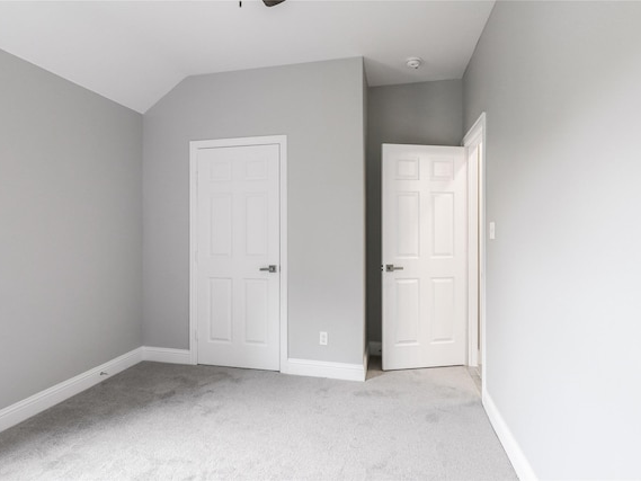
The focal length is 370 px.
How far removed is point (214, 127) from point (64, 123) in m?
1.21

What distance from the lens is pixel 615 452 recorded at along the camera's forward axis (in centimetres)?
114

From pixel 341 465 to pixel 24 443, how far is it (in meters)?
1.91

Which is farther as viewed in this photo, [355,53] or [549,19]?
[355,53]

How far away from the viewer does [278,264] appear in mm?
3370

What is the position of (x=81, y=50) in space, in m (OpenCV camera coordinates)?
(-1.77, -1.41, 2.66)

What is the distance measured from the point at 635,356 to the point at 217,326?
10.3ft

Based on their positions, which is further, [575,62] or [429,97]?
[429,97]

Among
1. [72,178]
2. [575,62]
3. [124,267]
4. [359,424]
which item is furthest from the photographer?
[124,267]

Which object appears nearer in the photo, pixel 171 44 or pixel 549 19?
pixel 549 19

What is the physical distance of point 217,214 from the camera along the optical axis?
3498mm

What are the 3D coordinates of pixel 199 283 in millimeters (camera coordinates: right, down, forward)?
(-1180, 418, 3537)

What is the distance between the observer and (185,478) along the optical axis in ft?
6.11

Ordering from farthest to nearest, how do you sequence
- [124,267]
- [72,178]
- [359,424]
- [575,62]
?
1. [124,267]
2. [72,178]
3. [359,424]
4. [575,62]

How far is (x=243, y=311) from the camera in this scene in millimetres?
3454

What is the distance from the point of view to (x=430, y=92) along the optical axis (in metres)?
3.78

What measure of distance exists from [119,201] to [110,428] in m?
1.96

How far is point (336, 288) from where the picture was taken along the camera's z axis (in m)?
3.23

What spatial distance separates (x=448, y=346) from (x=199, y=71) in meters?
3.51

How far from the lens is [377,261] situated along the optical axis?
12.7 feet

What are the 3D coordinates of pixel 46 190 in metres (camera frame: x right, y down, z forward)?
(-2.03, -0.37, 2.64)

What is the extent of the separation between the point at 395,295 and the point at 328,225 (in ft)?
3.01

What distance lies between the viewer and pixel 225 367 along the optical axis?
3.45m
